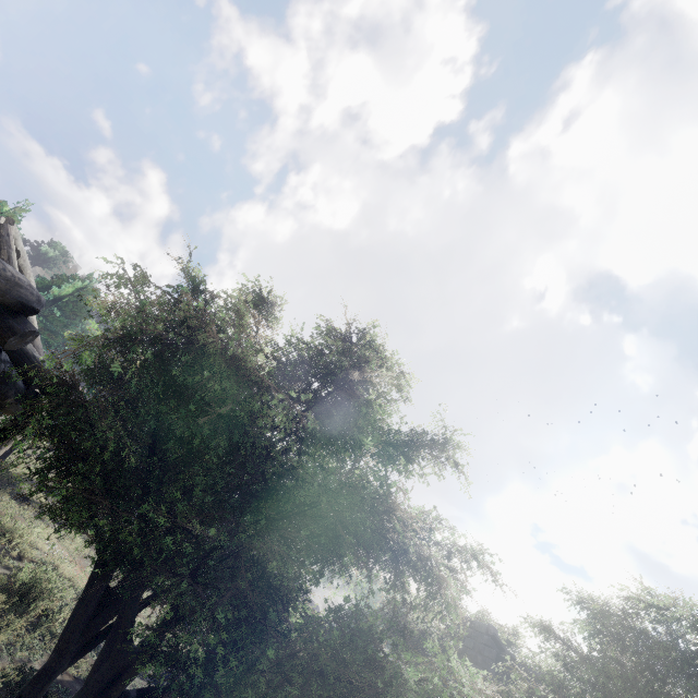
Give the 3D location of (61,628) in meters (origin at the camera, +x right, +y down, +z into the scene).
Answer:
(-7.83, 7.62, 9.51)

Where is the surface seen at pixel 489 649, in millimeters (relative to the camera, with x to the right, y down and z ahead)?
(6353, 13620, 15820)

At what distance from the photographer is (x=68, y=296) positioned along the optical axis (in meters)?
29.5

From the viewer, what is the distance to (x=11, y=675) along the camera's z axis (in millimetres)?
7141

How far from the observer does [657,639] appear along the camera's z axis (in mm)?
6270

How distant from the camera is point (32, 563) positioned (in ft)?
36.5

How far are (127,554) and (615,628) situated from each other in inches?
359

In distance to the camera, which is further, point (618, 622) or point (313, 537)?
point (618, 622)

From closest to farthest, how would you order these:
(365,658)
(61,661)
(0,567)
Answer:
1. (365,658)
2. (61,661)
3. (0,567)

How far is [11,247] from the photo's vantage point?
12.5m

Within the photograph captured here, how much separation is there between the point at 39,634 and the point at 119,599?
274 inches

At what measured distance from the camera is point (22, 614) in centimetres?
912

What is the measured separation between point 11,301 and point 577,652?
36.0ft

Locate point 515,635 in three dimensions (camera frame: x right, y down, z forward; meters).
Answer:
(9.66, 16.62, 20.27)

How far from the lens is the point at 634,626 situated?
6762 mm

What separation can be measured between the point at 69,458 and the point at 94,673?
299 centimetres

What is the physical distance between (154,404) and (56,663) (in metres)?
3.99

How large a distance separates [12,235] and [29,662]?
43.5ft

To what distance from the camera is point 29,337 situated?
4938mm

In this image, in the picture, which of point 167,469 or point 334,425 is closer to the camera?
point 167,469

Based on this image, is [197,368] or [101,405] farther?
[101,405]

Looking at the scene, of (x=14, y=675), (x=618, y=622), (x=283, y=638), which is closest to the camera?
(x=283, y=638)

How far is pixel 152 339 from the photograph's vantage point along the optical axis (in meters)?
3.31
